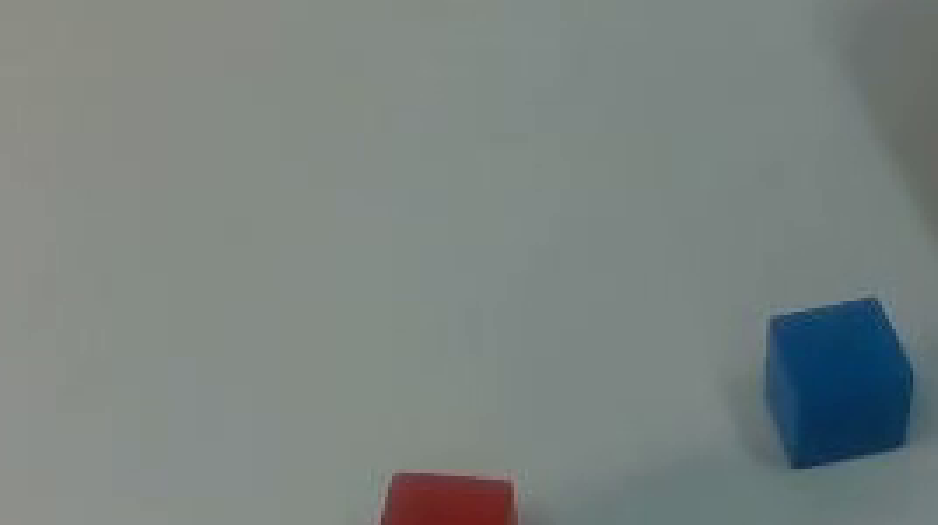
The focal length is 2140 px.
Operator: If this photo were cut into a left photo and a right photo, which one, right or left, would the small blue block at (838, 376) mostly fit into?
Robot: Right.
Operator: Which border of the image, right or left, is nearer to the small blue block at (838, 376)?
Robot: Right.
